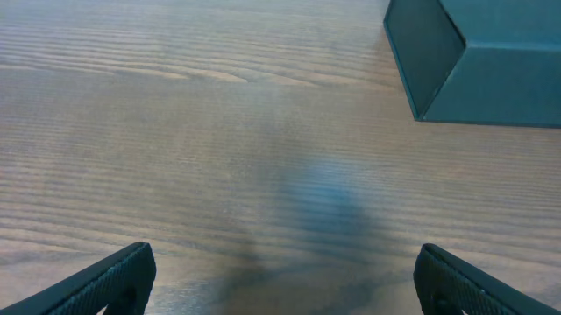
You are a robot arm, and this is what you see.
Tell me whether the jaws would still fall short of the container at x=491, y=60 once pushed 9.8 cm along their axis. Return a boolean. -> True
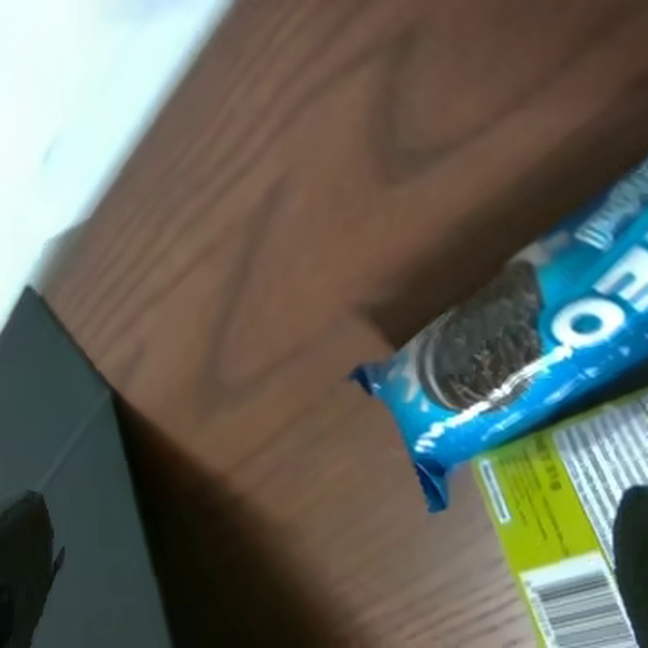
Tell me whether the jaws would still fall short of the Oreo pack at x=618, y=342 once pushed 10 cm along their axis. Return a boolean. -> False
